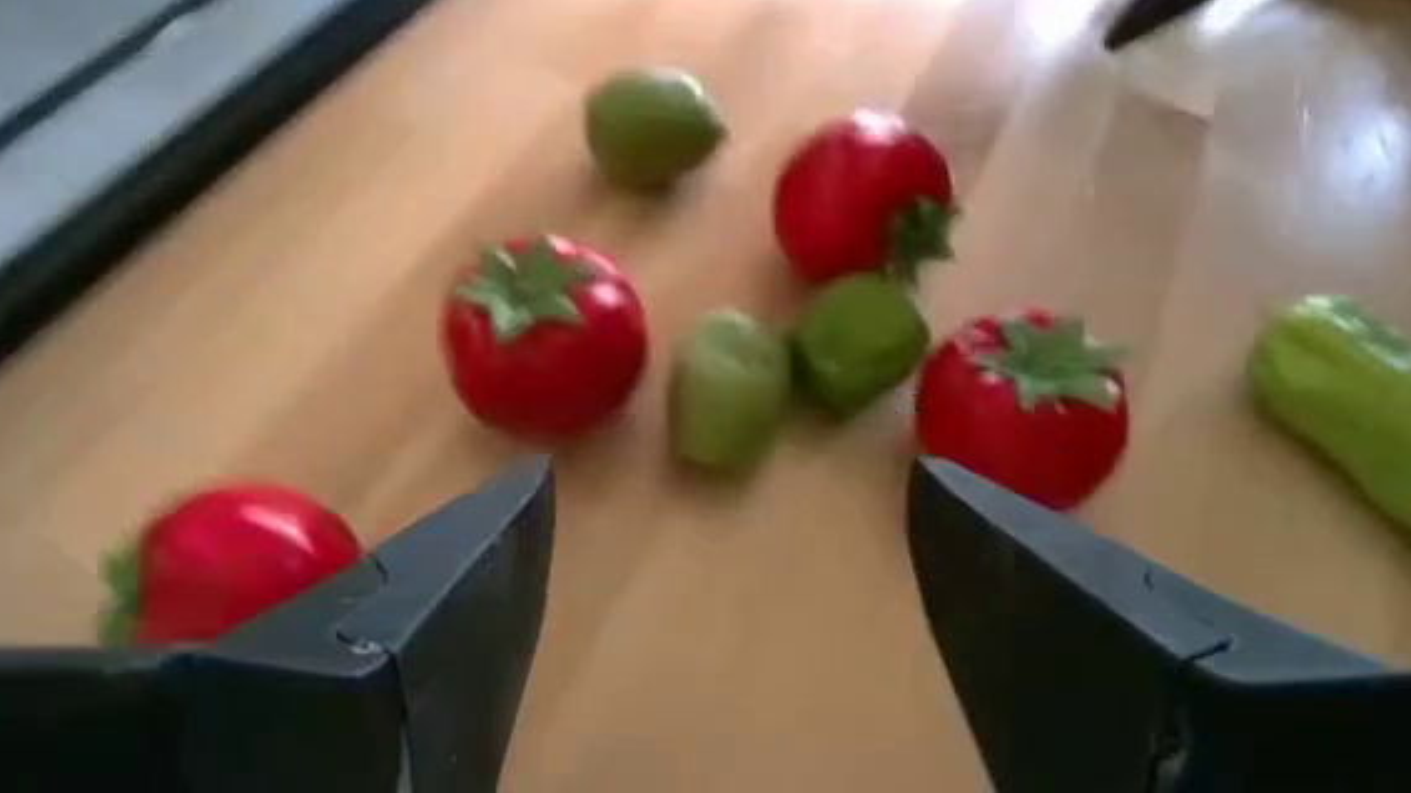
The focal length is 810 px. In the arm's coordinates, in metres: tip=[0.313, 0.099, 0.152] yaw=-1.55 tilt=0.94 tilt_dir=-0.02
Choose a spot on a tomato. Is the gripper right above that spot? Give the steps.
Tomato: pixel (1023, 385)
Going straight down, the gripper lands at: (668, 712)
Error right in the image ~ 0.104 m
Error up in the image ~ 0.082 m
Image right, in the arm's axes = (cos(yaw), sin(yaw)) = (cos(-1.55), sin(-1.55)) = (0.021, -1.000)
Image up, in the arm's axes = (-sin(yaw), cos(yaw)) = (1.000, 0.021)
Move = error right * image right + error up * image up = 0.104 * (0.021, -1.000) + 0.082 * (1.000, 0.021) = (0.084, -0.102) m
Goal = tip + move = (0.313, 0.099) + (0.084, -0.102) = (0.397, -0.003) m
Length of the move = sqrt(0.084**2 + (-0.102)**2) = 0.132 m
Lined up (within 0.02 m)? 0.132 >= 0.02, so no
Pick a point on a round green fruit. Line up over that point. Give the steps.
Round green fruit: pixel (651, 120)
Going straight down, the gripper lands at: (668, 712)
Error right in the image ~ -0.008 m
Error up in the image ~ 0.218 m
Image right, in the arm's axes = (cos(yaw), sin(yaw)) = (cos(-1.55), sin(-1.55)) = (0.021, -1.000)
Image up, in the arm's axes = (-sin(yaw), cos(yaw)) = (1.000, 0.021)
Move = error right * image right + error up * image up = -0.008 * (0.021, -1.000) + 0.218 * (1.000, 0.021) = (0.218, 0.013) m
Goal = tip + move = (0.313, 0.099) + (0.218, 0.013) = (0.531, 0.112) m
Length of the move = sqrt(0.218**2 + 0.013**2) = 0.218 m
Lined up before the move (within 0.02 m)? 0.218 >= 0.02, so no
